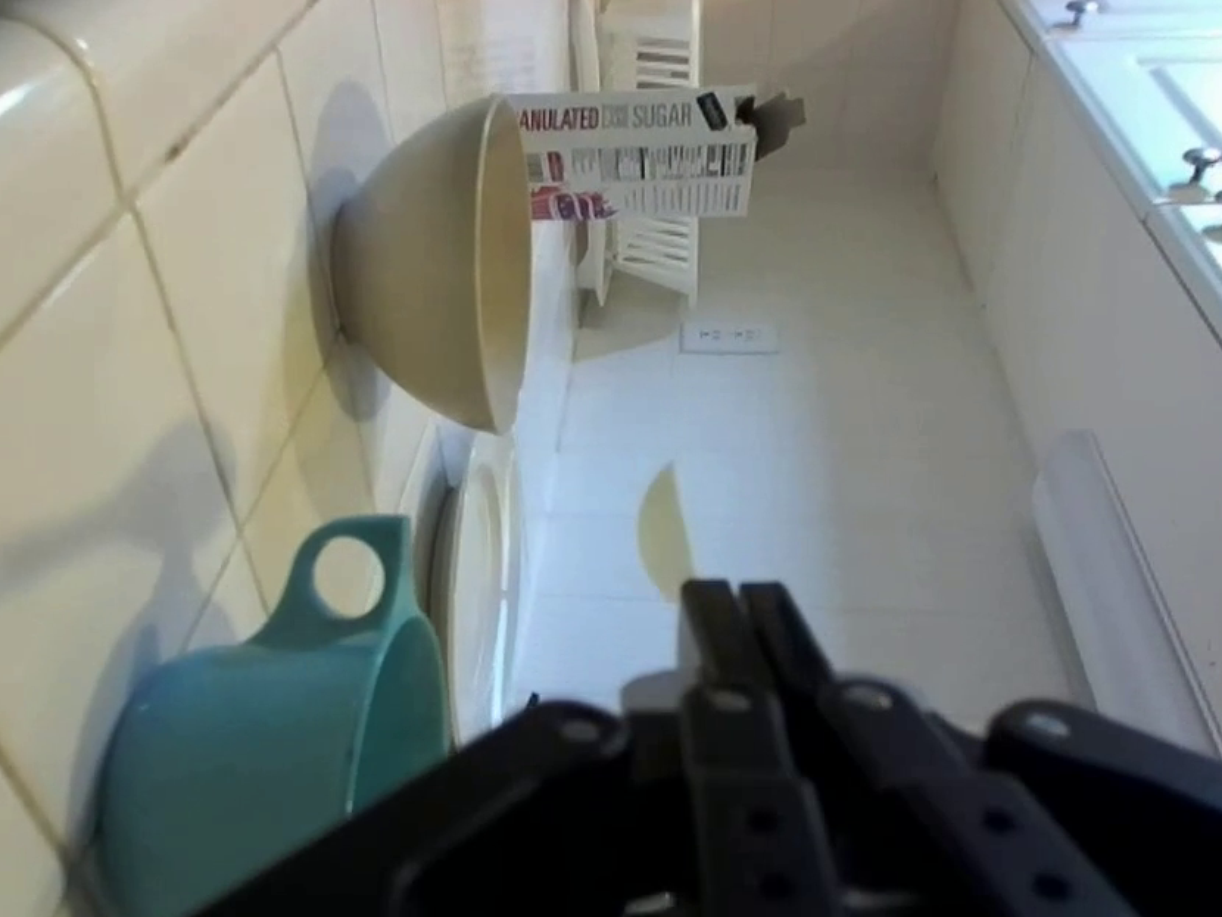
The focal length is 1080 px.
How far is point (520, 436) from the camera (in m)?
0.878
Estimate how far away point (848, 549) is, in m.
1.046
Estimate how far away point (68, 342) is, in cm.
22.1
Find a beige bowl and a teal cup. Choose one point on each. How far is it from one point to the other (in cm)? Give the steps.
Beige bowl: at (433, 222), depth: about 35.3 cm
Teal cup: at (277, 726), depth: about 23.6 cm
Difference in the image plane: about 14.5 cm
Depth difference = 35.3 - 23.6 = 11.7 cm
Total distance = sqrt(difference in the image plane^2 + depth difference^2) = sqrt(14.5^2 + 11.7^2) = 18.6 cm
